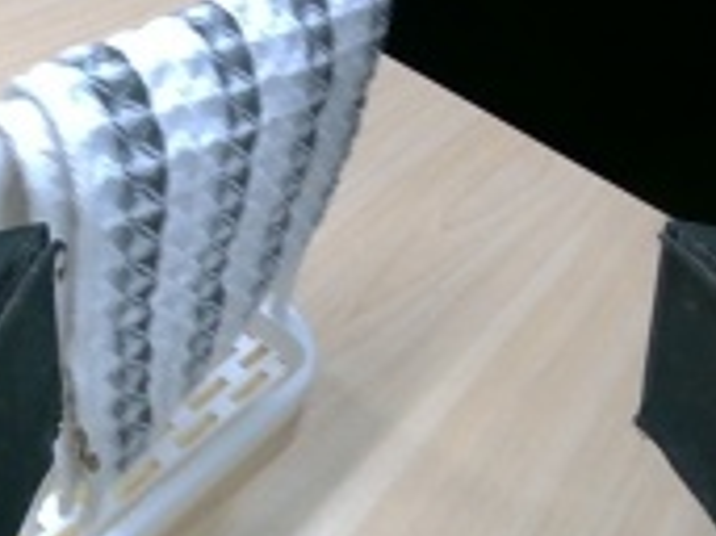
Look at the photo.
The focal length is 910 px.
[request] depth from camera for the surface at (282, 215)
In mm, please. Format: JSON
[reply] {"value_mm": 274}
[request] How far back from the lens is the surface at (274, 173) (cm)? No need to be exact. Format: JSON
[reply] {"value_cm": 25}
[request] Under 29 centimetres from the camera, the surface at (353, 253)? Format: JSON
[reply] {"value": false}
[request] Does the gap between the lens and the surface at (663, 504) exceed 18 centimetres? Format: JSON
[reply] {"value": true}
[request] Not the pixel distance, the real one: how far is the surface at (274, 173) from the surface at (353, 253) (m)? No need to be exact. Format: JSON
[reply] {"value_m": 0.22}
